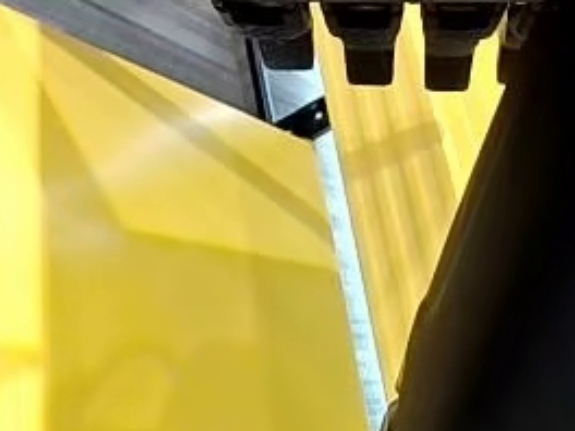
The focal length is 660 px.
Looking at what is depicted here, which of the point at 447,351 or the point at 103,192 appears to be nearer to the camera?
the point at 447,351

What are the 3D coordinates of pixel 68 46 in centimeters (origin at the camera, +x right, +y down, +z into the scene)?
(-19.2, -15.2, 63.4)

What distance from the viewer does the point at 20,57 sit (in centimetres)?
59.5

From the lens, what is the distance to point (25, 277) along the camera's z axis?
527mm

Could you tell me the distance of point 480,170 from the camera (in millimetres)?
70

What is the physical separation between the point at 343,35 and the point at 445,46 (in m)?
0.022

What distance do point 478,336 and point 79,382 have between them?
496mm

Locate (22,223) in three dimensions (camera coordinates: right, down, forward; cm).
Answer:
(-18.9, 0.4, 54.1)

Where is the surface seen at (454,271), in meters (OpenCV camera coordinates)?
(0.018, 0.006, 0.072)

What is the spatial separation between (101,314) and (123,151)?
5.90 inches

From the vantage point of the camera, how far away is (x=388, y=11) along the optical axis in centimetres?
12.1

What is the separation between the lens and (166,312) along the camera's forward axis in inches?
23.42

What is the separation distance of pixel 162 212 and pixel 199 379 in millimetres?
149

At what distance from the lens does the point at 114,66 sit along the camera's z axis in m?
0.659

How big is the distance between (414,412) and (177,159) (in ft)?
1.985

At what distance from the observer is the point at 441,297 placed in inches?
2.95

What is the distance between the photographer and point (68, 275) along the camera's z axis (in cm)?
54.9

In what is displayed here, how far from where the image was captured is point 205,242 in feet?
2.132

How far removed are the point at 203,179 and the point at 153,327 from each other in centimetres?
16.2
